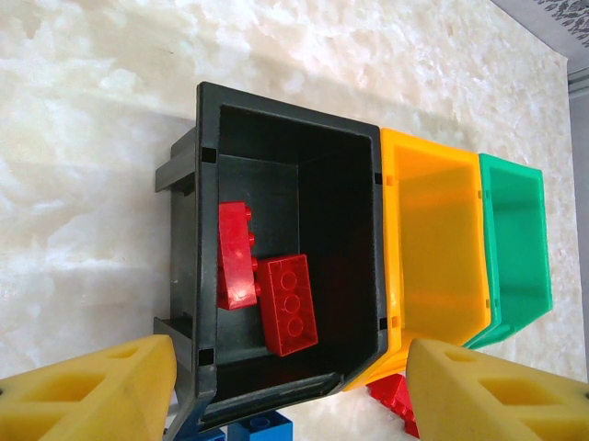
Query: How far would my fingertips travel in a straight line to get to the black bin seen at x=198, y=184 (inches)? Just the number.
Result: 3.7
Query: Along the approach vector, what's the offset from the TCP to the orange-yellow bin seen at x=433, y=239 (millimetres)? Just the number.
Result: 215
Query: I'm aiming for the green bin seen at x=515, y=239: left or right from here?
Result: right
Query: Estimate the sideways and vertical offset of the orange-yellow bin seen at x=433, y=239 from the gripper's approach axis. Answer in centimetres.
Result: right by 12.7, down by 8.2
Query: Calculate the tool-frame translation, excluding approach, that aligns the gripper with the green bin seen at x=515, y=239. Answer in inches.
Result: right by 9.2, down by 4.2
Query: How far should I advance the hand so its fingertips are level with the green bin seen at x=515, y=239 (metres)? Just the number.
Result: 0.262
